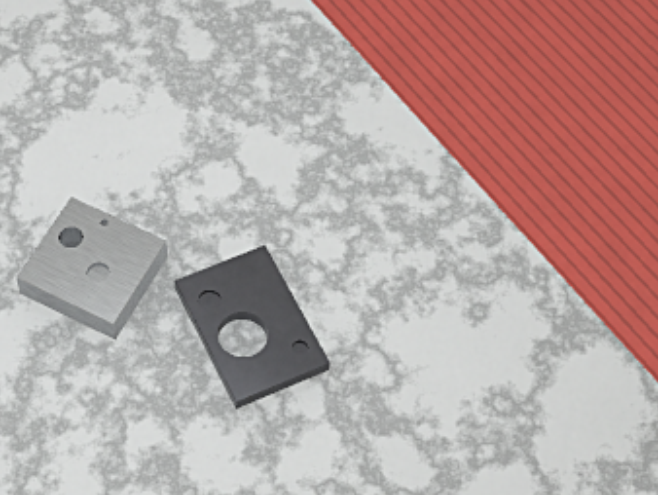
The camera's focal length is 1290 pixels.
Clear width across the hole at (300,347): 1.4 centimetres
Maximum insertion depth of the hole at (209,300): 0.5 centimetres
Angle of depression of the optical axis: 59 deg
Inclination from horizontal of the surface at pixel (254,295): 0 deg
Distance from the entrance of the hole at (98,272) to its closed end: 0.6 centimetres
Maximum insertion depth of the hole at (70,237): 2.5 centimetres
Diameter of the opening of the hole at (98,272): 1.9 centimetres
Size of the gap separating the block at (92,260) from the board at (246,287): 2.1 centimetres
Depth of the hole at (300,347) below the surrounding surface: 0.5 centimetres
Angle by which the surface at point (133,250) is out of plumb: 90 deg
